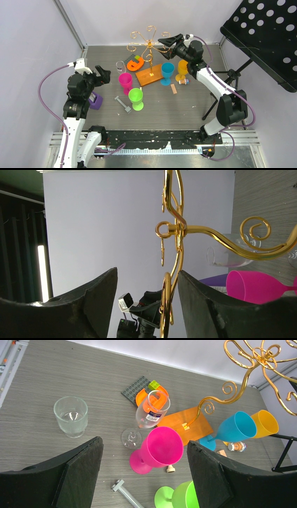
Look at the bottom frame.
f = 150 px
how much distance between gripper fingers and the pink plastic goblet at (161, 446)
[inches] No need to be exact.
~10 in.

